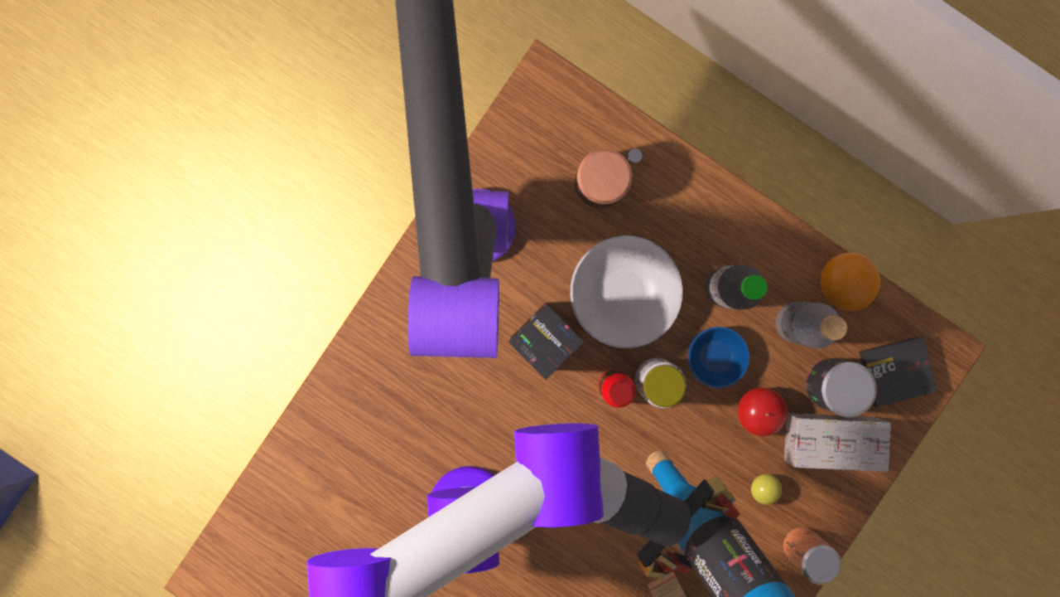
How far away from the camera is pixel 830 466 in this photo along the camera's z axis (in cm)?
175.5

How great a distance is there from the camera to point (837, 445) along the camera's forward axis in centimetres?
175.5

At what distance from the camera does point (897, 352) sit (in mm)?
1803

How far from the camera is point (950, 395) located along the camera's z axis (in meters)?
1.83

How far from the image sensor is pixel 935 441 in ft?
7.99

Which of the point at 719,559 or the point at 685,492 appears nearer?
the point at 719,559

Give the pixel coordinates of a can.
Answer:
[812, 555]

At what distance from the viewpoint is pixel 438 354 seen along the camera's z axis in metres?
1.28

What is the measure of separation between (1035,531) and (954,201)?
67.0 cm

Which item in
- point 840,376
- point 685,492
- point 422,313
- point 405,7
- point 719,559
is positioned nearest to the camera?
point 422,313

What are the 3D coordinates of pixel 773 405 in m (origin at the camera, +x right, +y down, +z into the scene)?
(0.337, 0.149, 1.769)

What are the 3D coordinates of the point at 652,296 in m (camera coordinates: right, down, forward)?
(0.176, -0.003, 1.822)

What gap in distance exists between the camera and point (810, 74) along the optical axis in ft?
6.93

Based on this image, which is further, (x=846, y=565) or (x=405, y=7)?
(x=846, y=565)

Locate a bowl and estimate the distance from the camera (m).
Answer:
[626, 292], 1.824 m

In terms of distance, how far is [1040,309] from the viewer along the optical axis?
2.43 m

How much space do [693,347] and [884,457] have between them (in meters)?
0.30

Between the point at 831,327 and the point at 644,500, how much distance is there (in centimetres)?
37.7

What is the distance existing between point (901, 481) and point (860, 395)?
0.79 meters
